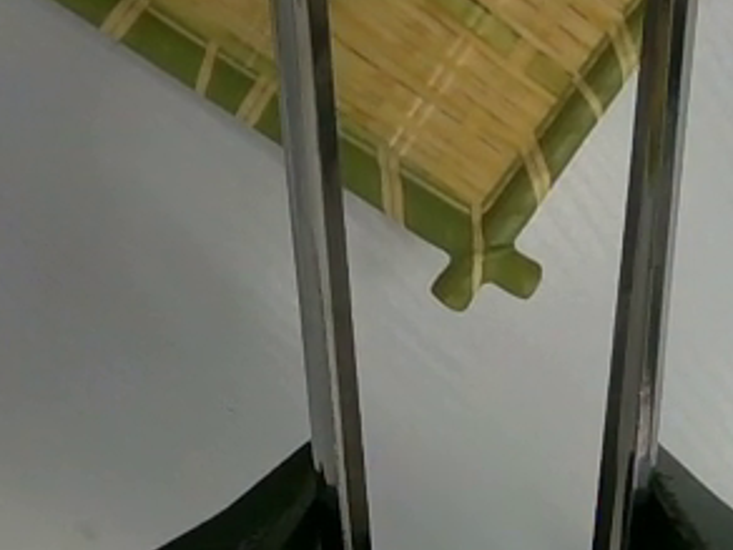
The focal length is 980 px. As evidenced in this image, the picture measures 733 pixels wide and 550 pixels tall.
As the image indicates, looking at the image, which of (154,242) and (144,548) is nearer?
(154,242)

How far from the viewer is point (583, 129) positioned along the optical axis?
211 millimetres

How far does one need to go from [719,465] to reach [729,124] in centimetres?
10.0

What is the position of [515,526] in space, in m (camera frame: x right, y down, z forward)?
(0.042, 0.070, 0.269)

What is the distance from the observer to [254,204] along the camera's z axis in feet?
0.74

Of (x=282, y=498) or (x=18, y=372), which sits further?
(x=18, y=372)

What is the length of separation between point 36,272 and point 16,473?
5.4cm

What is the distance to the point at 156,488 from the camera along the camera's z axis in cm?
25.1

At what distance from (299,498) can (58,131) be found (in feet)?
0.42

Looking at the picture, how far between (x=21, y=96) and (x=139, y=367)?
6.6cm

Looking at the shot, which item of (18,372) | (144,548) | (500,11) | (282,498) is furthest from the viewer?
(144,548)

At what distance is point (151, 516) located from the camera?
25.5 cm

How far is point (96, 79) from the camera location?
0.21 meters

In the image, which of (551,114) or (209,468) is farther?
(209,468)

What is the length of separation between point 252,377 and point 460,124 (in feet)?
0.27

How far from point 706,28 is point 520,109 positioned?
5.0cm

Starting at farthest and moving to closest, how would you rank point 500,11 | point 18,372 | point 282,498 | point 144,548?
point 144,548, point 18,372, point 500,11, point 282,498

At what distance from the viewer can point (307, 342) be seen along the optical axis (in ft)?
0.76

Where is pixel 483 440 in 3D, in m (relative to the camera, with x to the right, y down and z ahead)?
(0.031, 0.044, 0.257)

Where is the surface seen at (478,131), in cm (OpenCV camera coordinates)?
(2.4, -3.1, 21.2)

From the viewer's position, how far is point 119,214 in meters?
0.22

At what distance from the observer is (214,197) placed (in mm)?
224

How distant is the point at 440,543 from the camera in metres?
0.27
